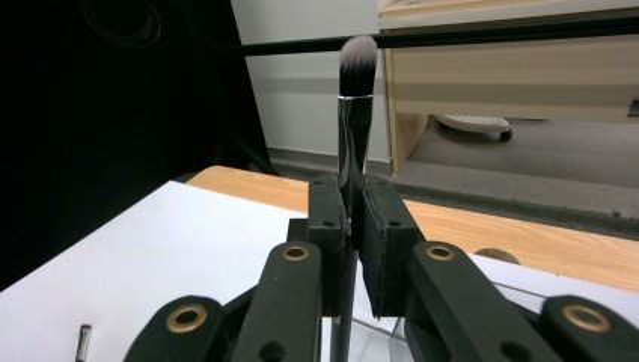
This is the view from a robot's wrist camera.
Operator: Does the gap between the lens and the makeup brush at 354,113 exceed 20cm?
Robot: no
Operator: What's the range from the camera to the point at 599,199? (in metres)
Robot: 1.232m
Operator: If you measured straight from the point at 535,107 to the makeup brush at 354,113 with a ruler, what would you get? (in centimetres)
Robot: 136.8cm
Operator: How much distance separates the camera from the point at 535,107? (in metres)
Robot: 1.184m
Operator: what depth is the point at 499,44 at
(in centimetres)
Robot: 112.4cm
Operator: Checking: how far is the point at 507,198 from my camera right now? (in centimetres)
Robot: 132.4cm
